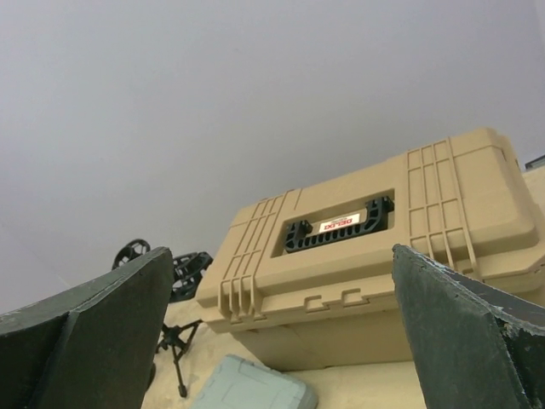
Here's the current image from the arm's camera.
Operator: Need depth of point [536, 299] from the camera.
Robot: 36.0 cm.
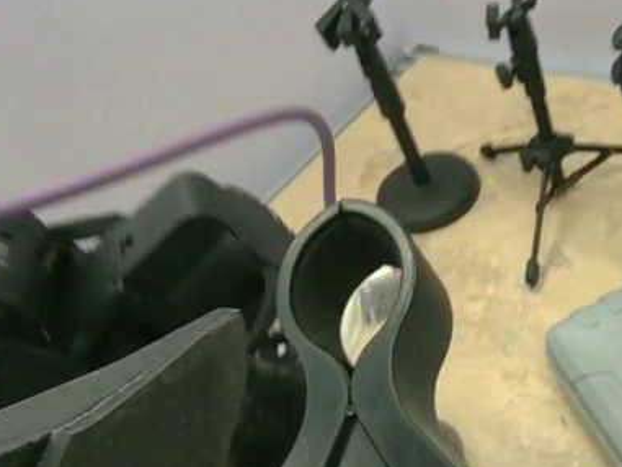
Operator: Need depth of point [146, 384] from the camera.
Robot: 10.5 cm.
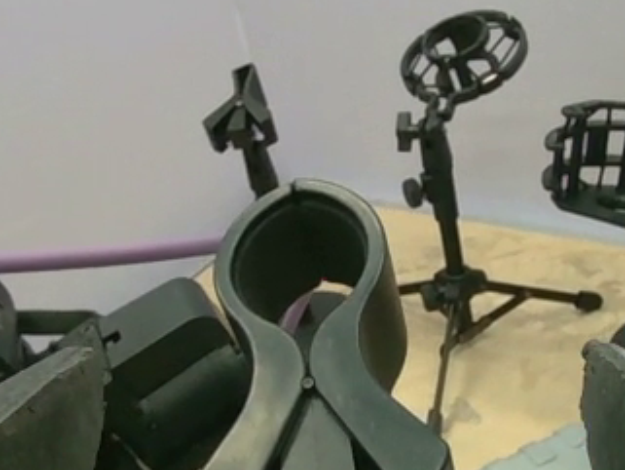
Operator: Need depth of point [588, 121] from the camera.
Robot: 52.0 cm.
